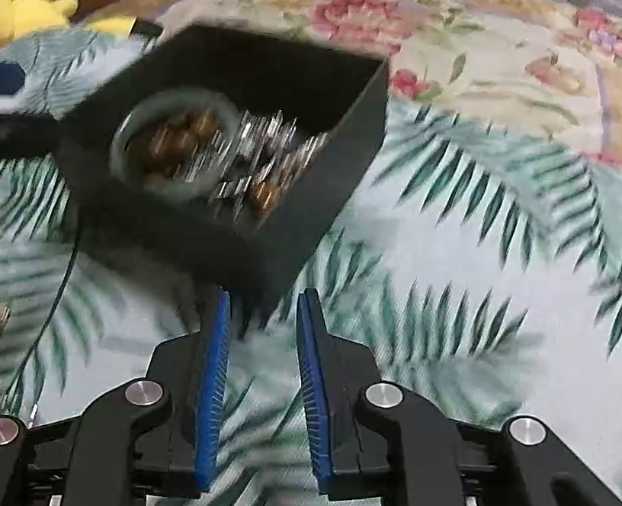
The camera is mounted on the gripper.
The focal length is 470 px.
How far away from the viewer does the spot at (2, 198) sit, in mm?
245 millimetres
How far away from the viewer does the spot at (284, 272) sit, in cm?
19.1 centimetres
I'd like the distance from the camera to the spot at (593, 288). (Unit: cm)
19.7 centimetres
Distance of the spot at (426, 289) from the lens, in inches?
8.0 inches
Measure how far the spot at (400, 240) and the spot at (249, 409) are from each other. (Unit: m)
0.104 metres
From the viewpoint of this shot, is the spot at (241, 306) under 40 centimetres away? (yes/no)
Yes
